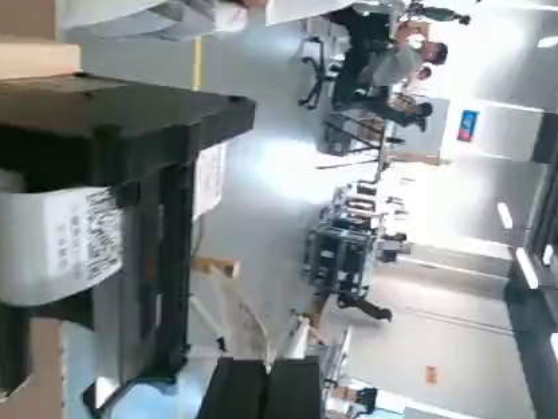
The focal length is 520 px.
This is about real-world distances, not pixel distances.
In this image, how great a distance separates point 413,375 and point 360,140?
9.363ft

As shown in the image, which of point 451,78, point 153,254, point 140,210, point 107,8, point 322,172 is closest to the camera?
point 140,210

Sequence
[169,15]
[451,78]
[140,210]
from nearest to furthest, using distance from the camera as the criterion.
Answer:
[140,210] → [169,15] → [451,78]

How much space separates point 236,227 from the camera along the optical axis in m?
3.48

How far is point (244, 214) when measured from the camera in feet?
11.75

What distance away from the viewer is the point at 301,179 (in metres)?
4.91

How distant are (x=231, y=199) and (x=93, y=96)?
9.681ft

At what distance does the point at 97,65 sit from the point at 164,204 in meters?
1.69

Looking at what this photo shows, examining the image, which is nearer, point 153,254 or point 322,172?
point 153,254

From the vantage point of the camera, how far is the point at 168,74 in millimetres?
2288

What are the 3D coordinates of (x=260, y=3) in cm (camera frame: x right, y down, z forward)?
(-4.3, -49.9, 126.8)

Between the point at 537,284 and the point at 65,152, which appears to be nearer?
the point at 65,152

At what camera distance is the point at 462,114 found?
6.39 m

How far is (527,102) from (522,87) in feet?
0.63

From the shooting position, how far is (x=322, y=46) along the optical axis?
14.739 ft

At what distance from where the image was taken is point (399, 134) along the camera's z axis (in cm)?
648.5

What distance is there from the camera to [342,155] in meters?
6.01

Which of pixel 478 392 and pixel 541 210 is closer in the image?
pixel 478 392

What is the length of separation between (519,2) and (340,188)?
3088mm

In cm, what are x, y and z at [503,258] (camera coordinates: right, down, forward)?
(294.6, 64.3, 665.5)

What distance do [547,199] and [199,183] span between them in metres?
6.96

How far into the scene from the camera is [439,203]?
6.67 m

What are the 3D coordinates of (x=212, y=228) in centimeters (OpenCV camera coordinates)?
(-38.8, 11.6, 307.8)
